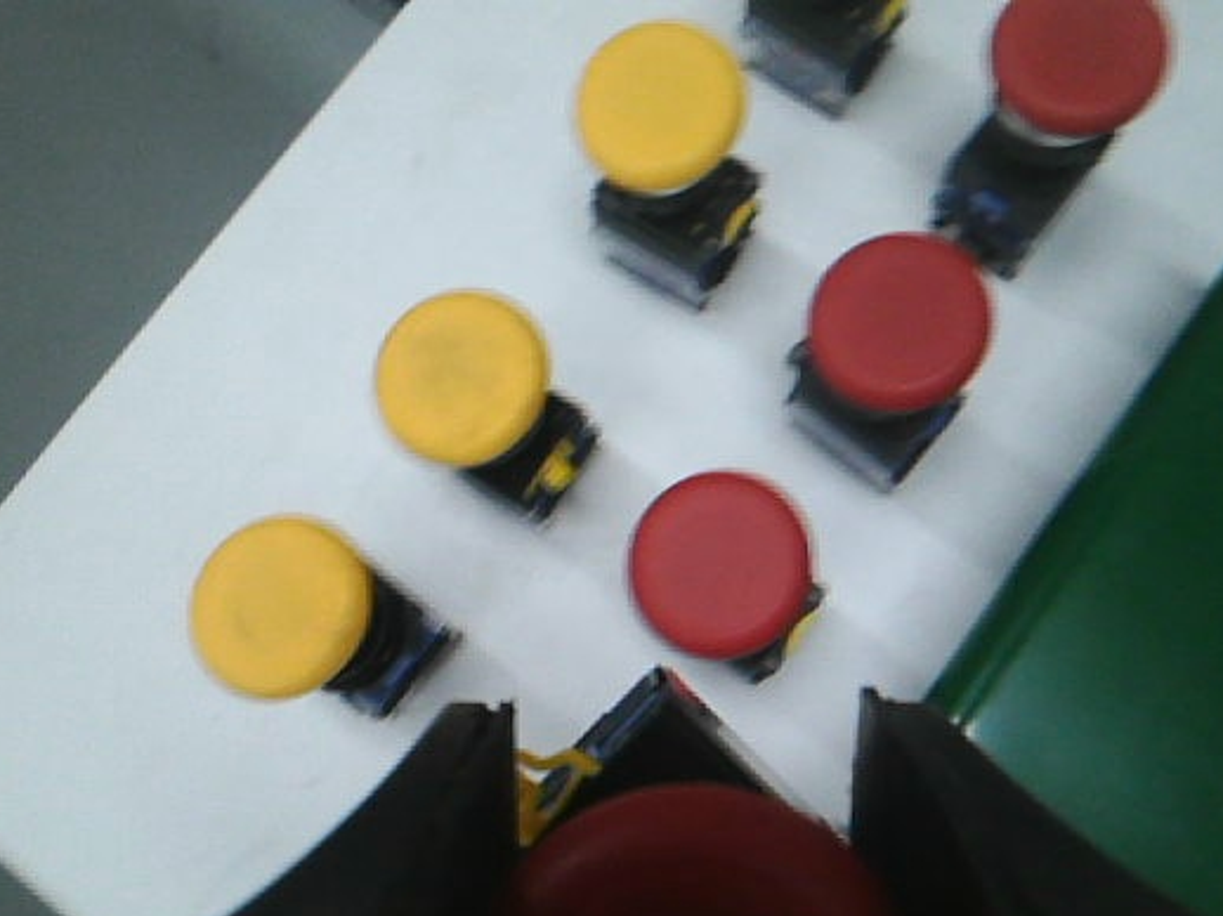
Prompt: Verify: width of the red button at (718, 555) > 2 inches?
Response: No

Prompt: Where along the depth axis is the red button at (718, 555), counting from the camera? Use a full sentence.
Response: The red button at (718, 555) lies at roughly 9.2 inches from the camera.

